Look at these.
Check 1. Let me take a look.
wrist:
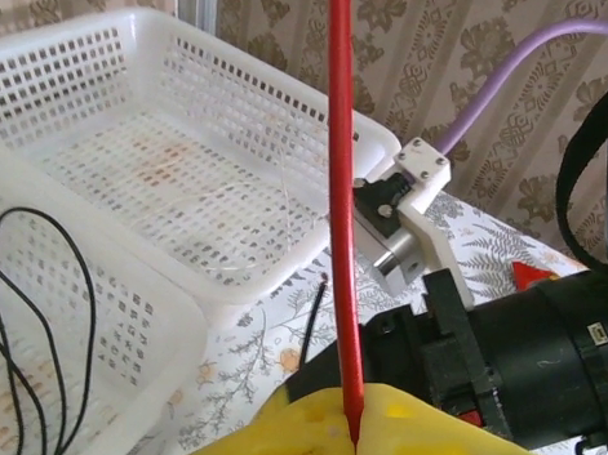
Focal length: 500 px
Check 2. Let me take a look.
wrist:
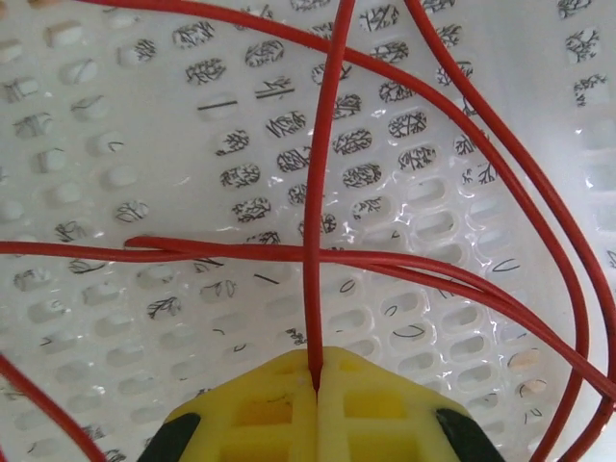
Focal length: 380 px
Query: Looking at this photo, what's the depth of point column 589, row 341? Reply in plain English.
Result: Its depth is about 11 centimeters.
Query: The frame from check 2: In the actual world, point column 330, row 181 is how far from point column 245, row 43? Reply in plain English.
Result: That's roughly 4 centimeters.
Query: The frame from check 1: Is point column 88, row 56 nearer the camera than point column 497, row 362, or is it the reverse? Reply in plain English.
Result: Point column 497, row 362 is the nearer one.
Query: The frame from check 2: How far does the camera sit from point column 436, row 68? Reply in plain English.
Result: It's 10 centimeters away.
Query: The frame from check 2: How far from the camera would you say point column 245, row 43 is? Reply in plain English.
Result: Looks like 10 centimeters.
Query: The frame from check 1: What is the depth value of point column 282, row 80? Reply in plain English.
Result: Somewhere near 51 centimeters.
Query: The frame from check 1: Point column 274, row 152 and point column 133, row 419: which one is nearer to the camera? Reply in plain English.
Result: Looks like point column 133, row 419.
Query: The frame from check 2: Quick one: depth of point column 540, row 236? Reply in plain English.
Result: Roughly 10 centimeters.
